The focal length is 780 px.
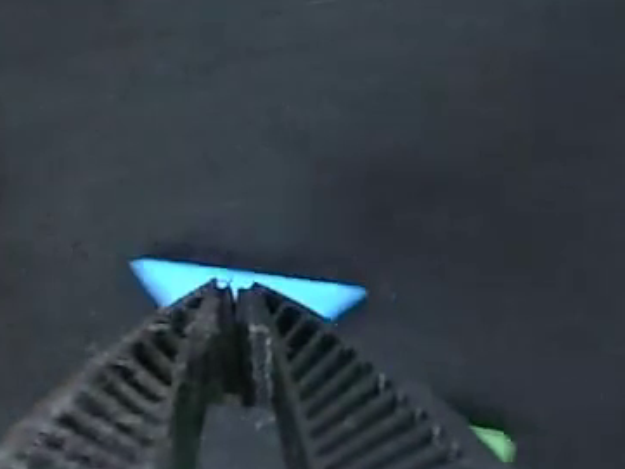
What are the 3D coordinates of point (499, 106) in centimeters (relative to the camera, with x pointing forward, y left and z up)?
(17.9, -4.3, 2.9)

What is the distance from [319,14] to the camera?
6.92 inches

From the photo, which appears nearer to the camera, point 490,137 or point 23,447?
point 23,447

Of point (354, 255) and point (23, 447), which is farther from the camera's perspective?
point (354, 255)

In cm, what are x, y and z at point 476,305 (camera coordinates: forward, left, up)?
(17.9, -3.7, -1.6)

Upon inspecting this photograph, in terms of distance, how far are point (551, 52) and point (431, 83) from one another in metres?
0.029

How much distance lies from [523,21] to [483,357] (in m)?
0.077

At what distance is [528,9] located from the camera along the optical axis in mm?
180

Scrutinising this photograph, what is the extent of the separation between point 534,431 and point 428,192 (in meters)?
0.058

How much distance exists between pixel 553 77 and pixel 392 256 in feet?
0.183

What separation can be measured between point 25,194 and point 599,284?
13.0 centimetres

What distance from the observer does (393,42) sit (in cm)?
17.7

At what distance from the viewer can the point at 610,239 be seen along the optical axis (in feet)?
0.595

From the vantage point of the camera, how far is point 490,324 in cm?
17.9

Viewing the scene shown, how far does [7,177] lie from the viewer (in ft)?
0.556

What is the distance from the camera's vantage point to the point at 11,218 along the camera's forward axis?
17.0cm

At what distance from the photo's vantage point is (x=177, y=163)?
17.3 cm

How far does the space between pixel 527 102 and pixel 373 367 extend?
0.095 metres

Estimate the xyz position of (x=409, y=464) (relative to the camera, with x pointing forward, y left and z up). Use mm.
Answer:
(92, -11, -27)

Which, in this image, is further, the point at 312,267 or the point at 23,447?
the point at 312,267

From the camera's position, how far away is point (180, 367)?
0.108 metres
